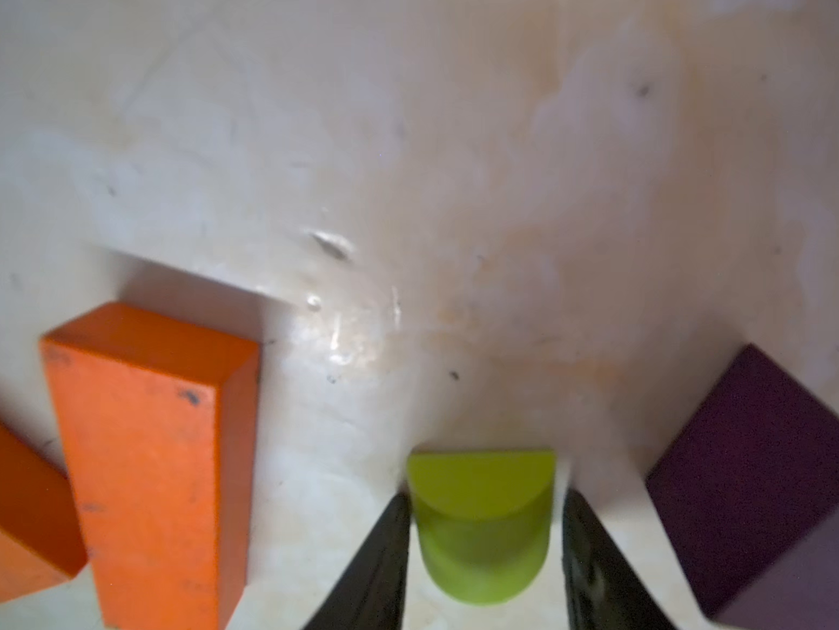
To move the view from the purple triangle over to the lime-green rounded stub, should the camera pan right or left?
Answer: left
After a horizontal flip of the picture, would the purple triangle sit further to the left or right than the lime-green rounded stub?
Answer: left
